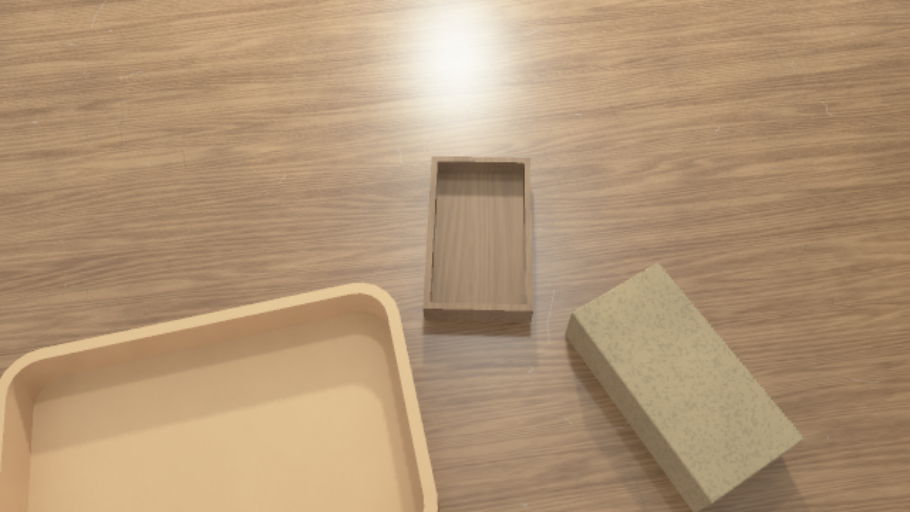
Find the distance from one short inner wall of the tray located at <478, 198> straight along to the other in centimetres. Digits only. 11
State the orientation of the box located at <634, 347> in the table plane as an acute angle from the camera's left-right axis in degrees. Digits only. 59
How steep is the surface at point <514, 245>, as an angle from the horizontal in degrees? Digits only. 0
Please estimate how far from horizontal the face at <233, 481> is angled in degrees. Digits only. 0
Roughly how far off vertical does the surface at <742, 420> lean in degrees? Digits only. 90
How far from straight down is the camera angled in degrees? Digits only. 28
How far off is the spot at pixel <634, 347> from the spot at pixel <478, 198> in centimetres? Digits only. 16
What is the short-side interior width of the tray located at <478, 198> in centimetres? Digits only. 6
